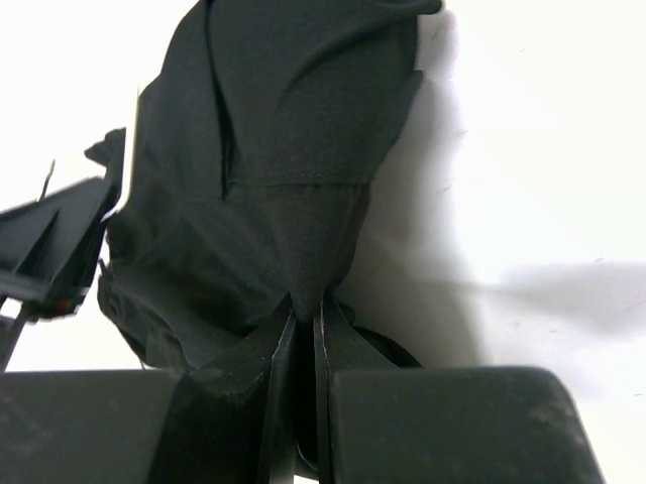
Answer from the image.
Distance from the spot at (412, 326) to the spot at (89, 234)?
A. 21.2cm
B. 73.6cm
C. 39.5cm
A.
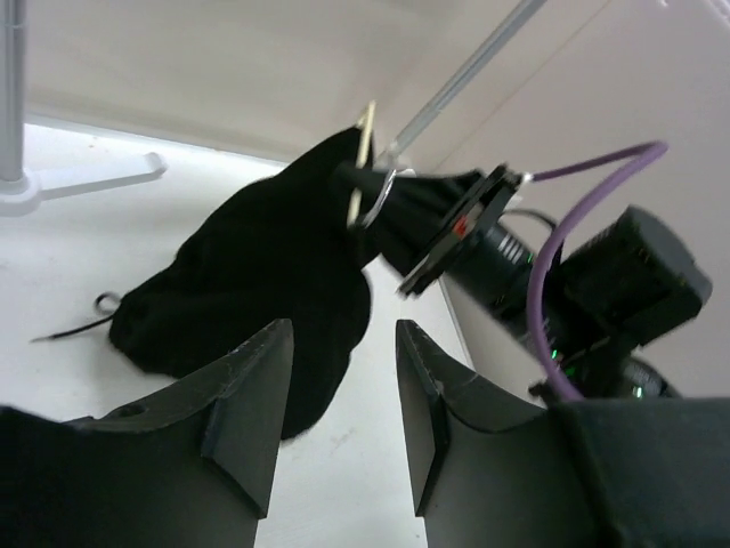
Distance from the spot at (394, 429) to the spot at (457, 327)?
A. 26.1cm
B. 13.0cm
A.
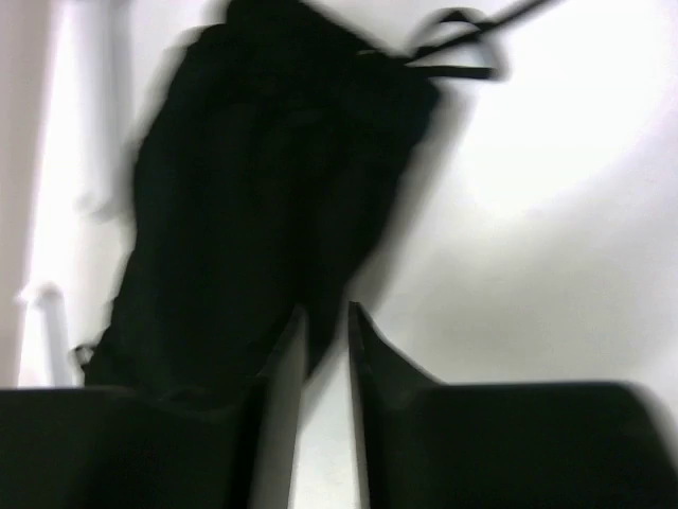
Distance from the spot at (3, 141) to the spot at (261, 144)?
A. 73.3cm
B. 35.8cm
C. 17.5cm
B.
